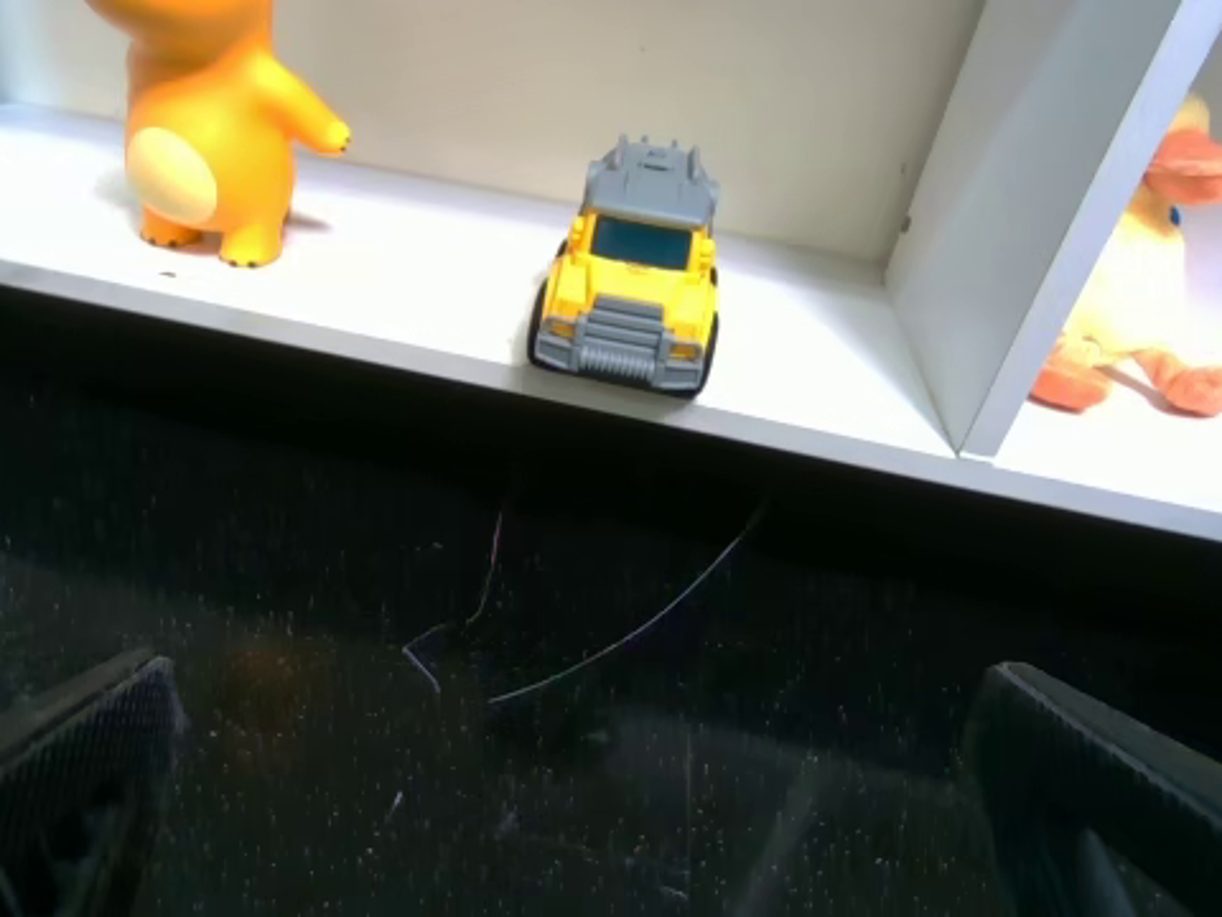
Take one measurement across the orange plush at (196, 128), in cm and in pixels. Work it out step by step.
Physical span ≈ 7.4 cm
Edges: (129, 143), (320, 101)
Apparent span = √((320 - 129)² + (143 - 101)²) = 196 px
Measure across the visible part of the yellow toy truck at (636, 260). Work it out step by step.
Physical span ≈ 5.1 cm
Edges: (564, 246), (716, 277)
Apparent span = √((716 - 564)² + (277 - 246)²) = 155 px
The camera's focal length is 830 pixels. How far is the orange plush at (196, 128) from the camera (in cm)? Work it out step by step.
Depth = focal length × physical span / apparent span = 830 × 7.4 / 196 = 31.3 cm
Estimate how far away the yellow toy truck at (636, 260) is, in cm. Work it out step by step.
Depth = focal length × physical span / apparent span = 830 × 5.1 / 155 = 27.3 cm
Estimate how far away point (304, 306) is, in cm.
32.2
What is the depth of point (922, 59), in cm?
38.7
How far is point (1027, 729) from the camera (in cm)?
8.6
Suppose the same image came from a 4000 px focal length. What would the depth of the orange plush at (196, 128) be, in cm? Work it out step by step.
Depth = focal length × physical span / apparent span = 4000 × 7.4 / 196 = 151.0 cm
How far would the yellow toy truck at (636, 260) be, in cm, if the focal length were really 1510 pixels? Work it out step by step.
Depth = focal length × physical span / apparent span = 1510 × 5.1 / 155 = 49.7 cm
